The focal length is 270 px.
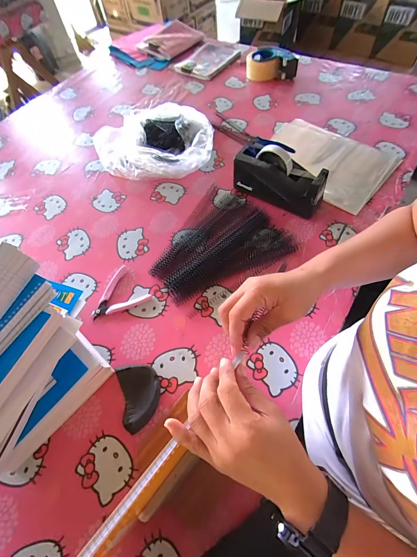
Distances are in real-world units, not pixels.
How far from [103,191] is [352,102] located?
30.71 inches

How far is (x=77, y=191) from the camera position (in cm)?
71.3

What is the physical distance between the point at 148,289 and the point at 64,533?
1.277 feet

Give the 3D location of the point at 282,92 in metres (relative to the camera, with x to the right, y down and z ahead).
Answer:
(0.235, -0.584, 0.851)

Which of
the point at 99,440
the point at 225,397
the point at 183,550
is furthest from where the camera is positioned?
the point at 99,440

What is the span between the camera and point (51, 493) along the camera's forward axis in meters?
0.40

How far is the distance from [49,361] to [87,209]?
0.42 metres

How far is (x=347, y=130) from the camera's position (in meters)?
0.76

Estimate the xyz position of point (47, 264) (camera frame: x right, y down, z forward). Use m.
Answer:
(-0.363, -0.033, 0.609)

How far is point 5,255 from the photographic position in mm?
331

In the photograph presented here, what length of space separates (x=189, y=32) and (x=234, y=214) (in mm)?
942

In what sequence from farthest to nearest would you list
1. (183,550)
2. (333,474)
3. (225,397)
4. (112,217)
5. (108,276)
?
1. (112,217)
2. (108,276)
3. (183,550)
4. (333,474)
5. (225,397)

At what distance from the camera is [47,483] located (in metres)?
0.41

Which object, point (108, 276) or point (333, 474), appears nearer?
point (333, 474)

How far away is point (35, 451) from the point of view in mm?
432

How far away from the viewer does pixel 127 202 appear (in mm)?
681

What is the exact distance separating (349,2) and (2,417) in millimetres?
2374

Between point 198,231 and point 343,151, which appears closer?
point 198,231

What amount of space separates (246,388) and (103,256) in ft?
1.53

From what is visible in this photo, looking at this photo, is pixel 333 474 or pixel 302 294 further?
pixel 333 474

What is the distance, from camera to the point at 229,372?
255 millimetres

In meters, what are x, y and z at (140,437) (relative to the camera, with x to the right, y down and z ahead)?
(-0.108, 0.253, 0.431)

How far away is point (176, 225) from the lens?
2.089 ft
